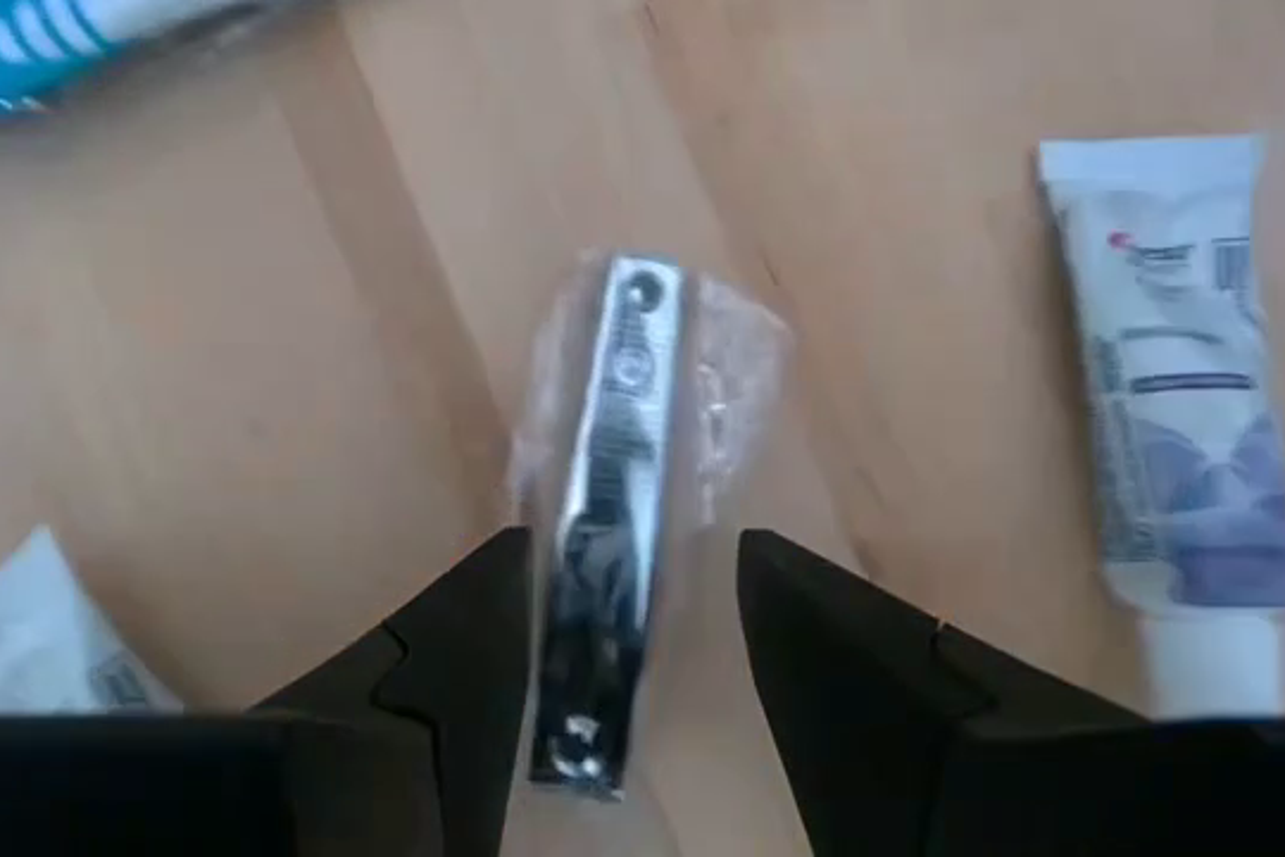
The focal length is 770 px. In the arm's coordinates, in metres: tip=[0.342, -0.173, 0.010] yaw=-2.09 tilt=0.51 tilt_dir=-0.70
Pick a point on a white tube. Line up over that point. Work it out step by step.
White tube: at (1181, 408)
Spot straight below the gripper: (632, 569)
Offset right in the image ≈ 0.087 m
Offset up in the image ≈ 0.025 m
Image right, in the arm's axes = (cos(yaw), sin(yaw)) = (cos(-2.09), sin(-2.09)) = (-0.496, -0.868)
Image up, in the arm's axes = (-sin(yaw), cos(yaw)) = (0.868, -0.496)
Move = offset right · image right + offset up · image up = 0.087 · (-0.496, -0.868) + 0.025 · (0.868, -0.496) = (-0.021, -0.088) m
New position = tip + move = (0.342, -0.173) + (-0.021, -0.088) = (0.321, -0.261) m
Length of the move = √((-0.021)² + (-0.088)²) = 0.090 m
Already lined up (within 0.02 m)? 0.090 ≥ 0.02, so no
